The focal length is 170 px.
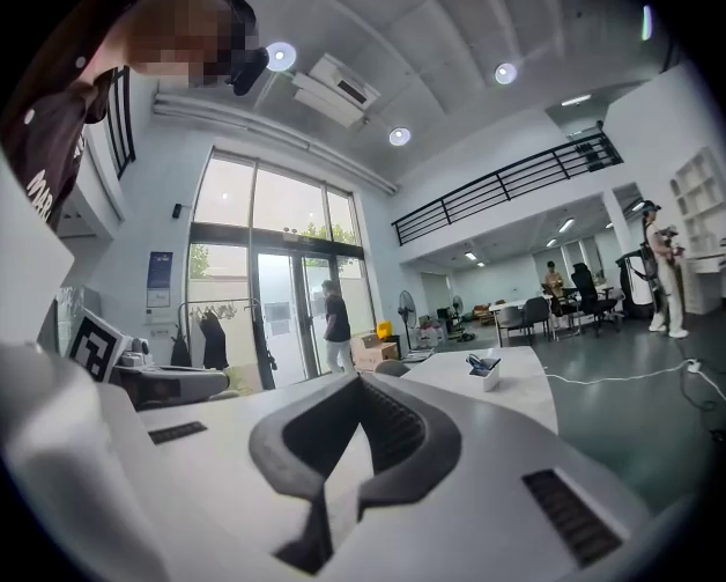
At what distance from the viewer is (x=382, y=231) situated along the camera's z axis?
4768 mm

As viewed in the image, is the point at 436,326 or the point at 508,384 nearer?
the point at 508,384

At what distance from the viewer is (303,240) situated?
10.583 feet

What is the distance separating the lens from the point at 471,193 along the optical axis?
3.558 m

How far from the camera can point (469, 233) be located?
140.47 inches

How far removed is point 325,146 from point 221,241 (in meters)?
2.944

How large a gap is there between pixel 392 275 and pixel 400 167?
11.646ft

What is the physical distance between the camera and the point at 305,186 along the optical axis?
3664mm

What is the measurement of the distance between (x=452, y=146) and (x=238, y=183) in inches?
208.92

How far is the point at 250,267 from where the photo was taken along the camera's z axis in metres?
2.465

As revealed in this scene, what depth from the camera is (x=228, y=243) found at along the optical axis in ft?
7.594

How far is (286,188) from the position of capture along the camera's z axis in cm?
328.5

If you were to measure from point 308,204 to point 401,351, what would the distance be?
3.916m

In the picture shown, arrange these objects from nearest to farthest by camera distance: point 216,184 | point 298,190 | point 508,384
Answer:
point 508,384, point 216,184, point 298,190

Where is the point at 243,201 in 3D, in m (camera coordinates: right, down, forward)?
(-2.168, -1.606, 2.591)

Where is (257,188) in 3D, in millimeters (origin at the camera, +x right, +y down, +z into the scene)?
(-2074, -2010, 2814)

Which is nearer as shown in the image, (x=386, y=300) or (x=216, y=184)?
(x=216, y=184)

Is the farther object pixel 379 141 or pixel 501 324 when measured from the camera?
pixel 379 141

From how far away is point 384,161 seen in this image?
4.906 meters

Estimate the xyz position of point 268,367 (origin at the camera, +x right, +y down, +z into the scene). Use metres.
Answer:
(-1.416, 1.151, 2.326)

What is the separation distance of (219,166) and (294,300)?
3.010m

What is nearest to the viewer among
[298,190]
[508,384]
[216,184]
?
[508,384]

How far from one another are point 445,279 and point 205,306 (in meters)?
7.762
